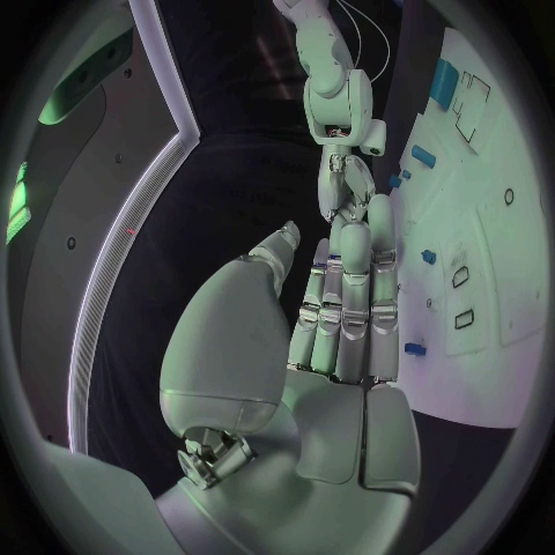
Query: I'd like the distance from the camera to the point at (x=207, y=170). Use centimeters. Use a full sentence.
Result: From the lens, the point at (x=207, y=170) is about 103.2 cm away.
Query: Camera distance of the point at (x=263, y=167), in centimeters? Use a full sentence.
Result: The point at (x=263, y=167) is at a depth of 93.4 cm.
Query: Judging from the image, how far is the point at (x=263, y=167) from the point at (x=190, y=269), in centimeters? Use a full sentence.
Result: The point at (x=190, y=269) lies at a distance from the point at (x=263, y=167) of about 69.3 cm.
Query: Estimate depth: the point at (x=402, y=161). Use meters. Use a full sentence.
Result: The estimated depth of the point at (x=402, y=161) from the camera is 0.234 m.
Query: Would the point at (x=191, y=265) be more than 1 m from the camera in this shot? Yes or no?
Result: no
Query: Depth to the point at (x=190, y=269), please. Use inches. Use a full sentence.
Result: The distance between the lens and the point at (x=190, y=269) is 30.7 in.
